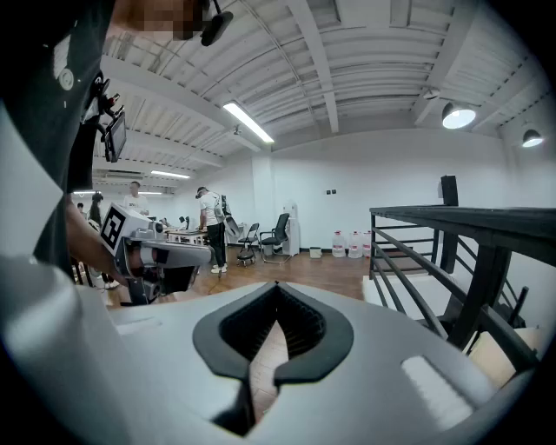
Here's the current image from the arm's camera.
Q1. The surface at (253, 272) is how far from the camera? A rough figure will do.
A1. 207 cm

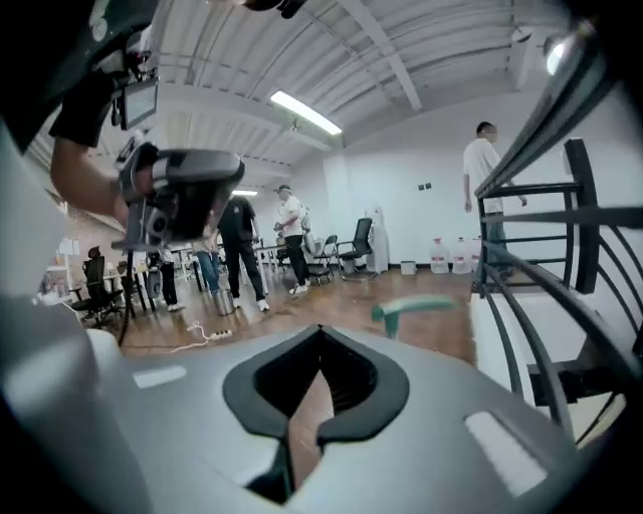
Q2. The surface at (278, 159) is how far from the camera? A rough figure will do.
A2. 348 cm

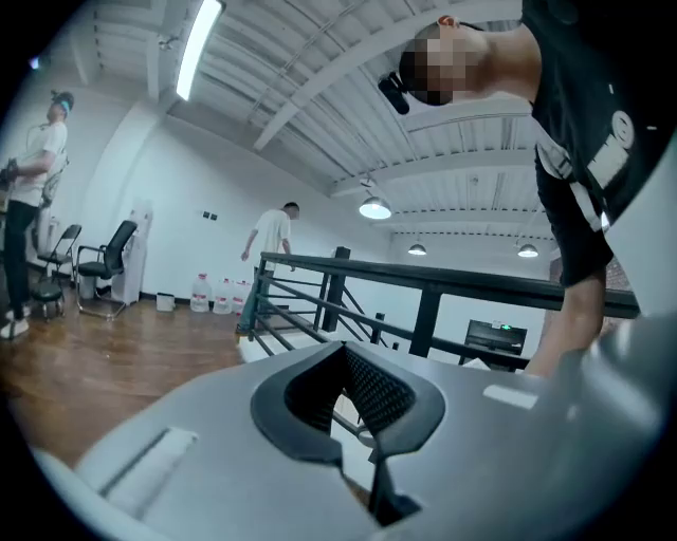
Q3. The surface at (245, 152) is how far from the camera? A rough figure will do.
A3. 203 cm

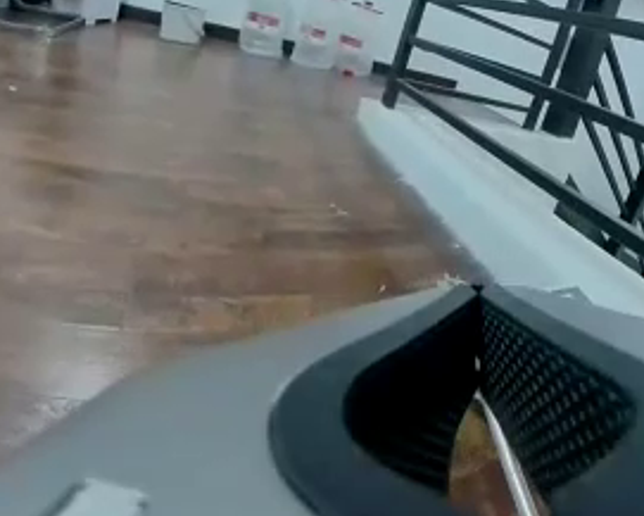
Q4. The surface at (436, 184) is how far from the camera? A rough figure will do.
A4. 90 cm

